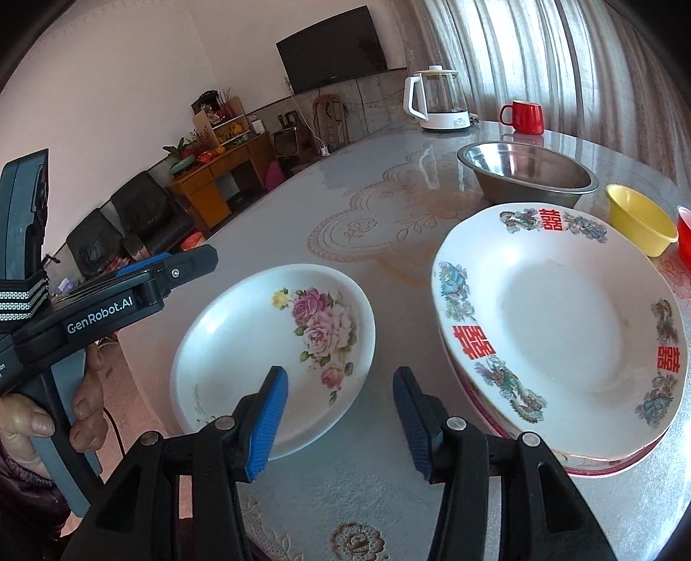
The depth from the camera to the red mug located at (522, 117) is 0.414 m.
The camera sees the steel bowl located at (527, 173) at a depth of 0.243 m.
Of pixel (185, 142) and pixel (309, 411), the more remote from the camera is pixel (185, 142).
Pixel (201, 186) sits 2.135 m from the camera.
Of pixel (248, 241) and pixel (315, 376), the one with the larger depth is pixel (248, 241).
